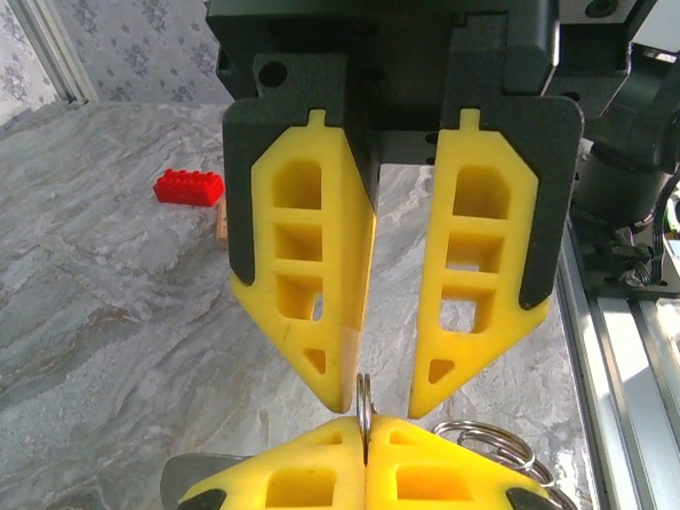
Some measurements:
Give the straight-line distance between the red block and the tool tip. approximately 418 mm
